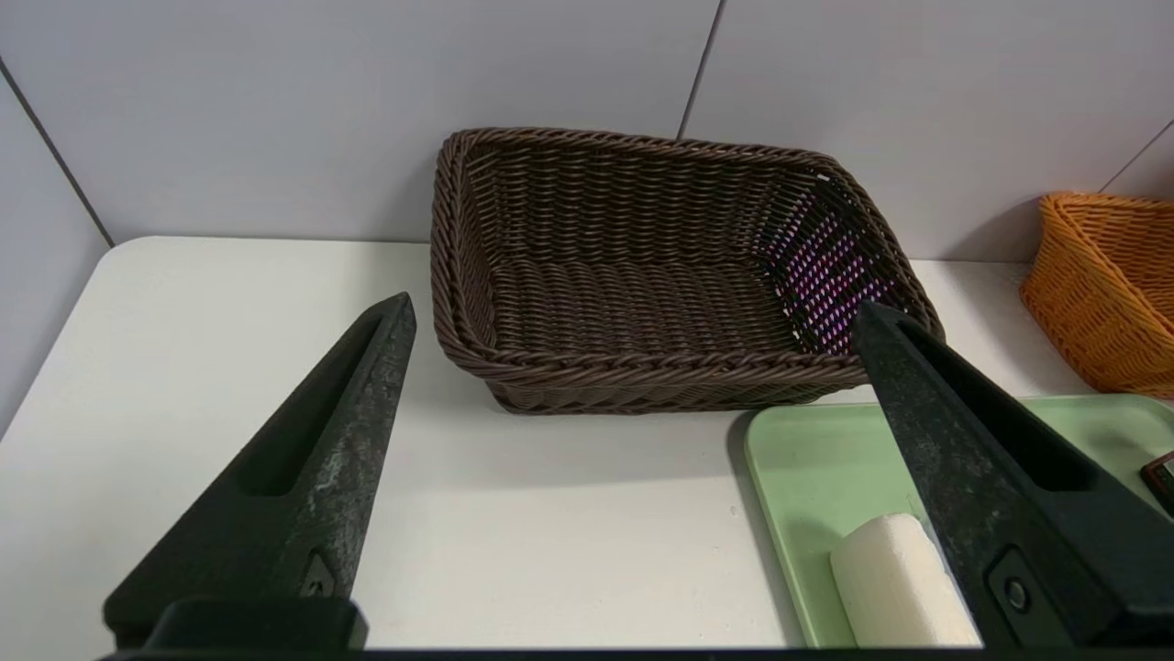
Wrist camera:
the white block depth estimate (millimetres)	292
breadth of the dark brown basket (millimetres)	191
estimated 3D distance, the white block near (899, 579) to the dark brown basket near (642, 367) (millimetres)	166
